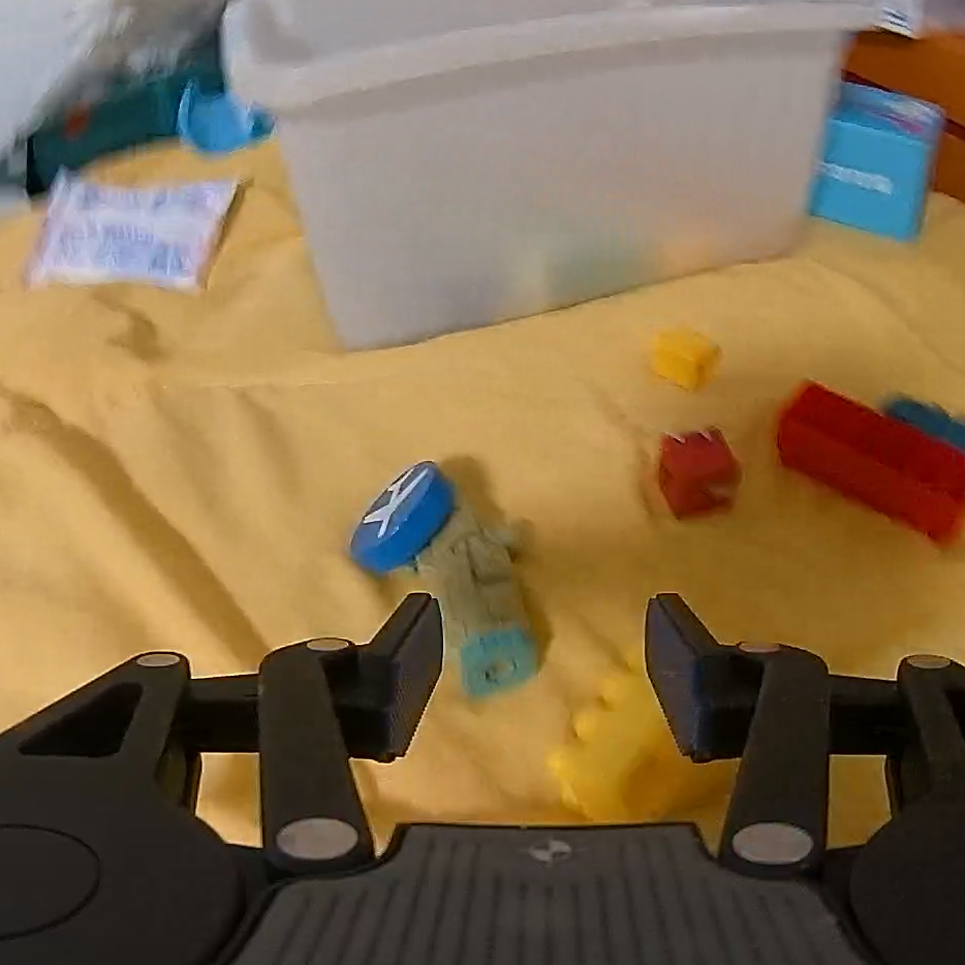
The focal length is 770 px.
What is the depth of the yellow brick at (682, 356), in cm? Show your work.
Real size ~ 2.7 cm
Edges: (653, 342), (713, 371)
Size in the image = sqrt((713 - 653)**2 + (371 - 342)**2) = 67 px
Depth = focal length * real size / size in the image = 770 * 2.7 / 67 = 31.0 cm
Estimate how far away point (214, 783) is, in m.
0.170
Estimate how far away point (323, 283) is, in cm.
30.3
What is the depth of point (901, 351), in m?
0.307
